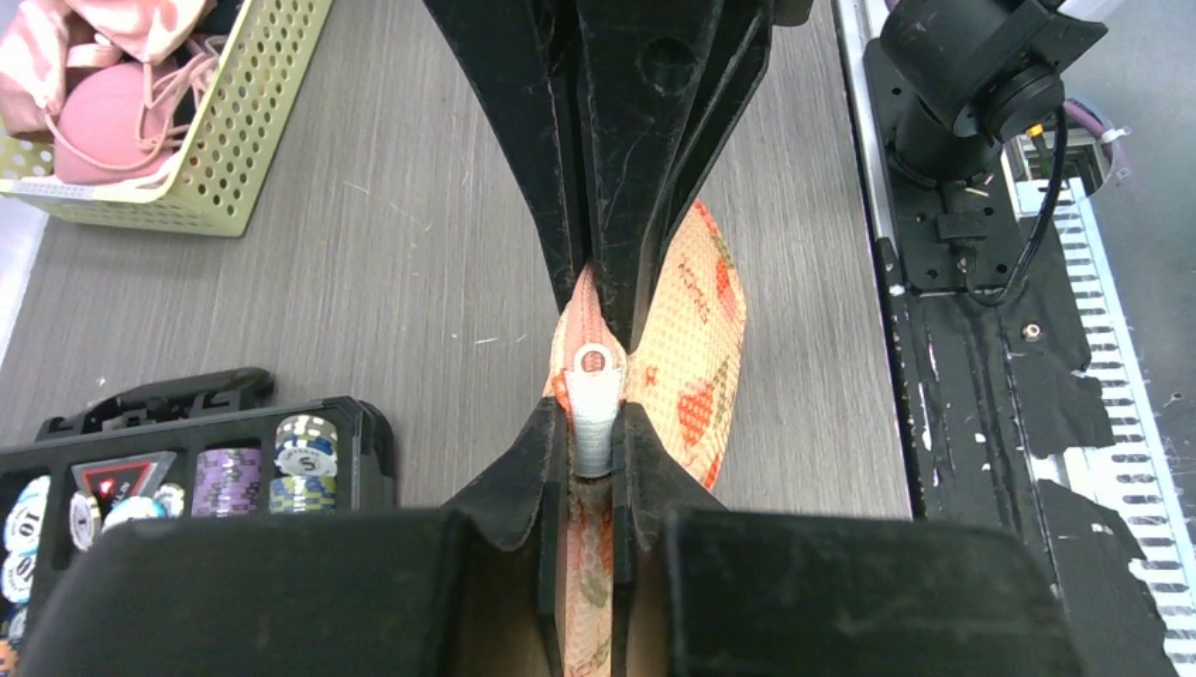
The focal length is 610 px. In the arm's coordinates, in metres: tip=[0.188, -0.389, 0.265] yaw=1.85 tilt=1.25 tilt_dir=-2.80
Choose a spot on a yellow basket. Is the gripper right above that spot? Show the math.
Yellow basket: pixel (200, 203)
Where the gripper would land: (587, 415)
Gap right in the picture ≈ -0.343 m
Gap up in the picture ≈ 0.227 m
Picture right, in the arm's axes = (cos(yaw), sin(yaw)) = (cos(1.85), sin(1.85)) = (-0.276, 0.961)
Picture up, in the arm's axes = (-sin(yaw), cos(yaw)) = (-0.961, -0.276)
Move = gap right · picture right + gap up · picture up = -0.343 · (-0.276, 0.961) + 0.227 · (-0.961, -0.276) = (-0.123, -0.392) m
Goal = tip + move = (0.188, -0.389) + (-0.123, -0.392) = (0.065, -0.781) m
Distance to move = √((-0.123)² + (-0.392)²) = 0.411 m
Lined up (within 0.02 m)? 0.411 ≥ 0.02, so no
